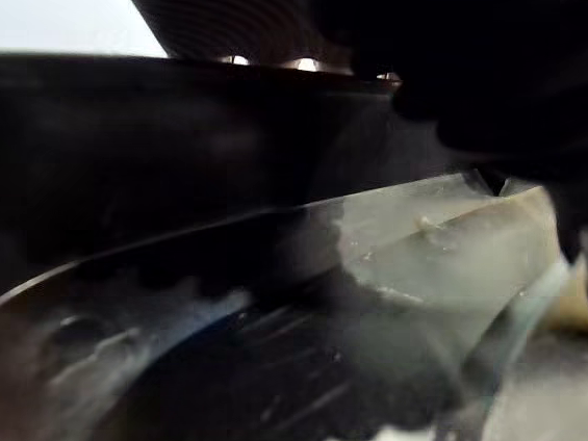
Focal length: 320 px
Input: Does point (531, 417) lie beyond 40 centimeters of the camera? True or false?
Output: False
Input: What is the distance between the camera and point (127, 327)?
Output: Roughly 14.6 centimeters
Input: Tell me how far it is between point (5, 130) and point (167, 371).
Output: Roughly 11.0 centimeters
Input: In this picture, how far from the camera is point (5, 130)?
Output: Roughly 8.9 centimeters
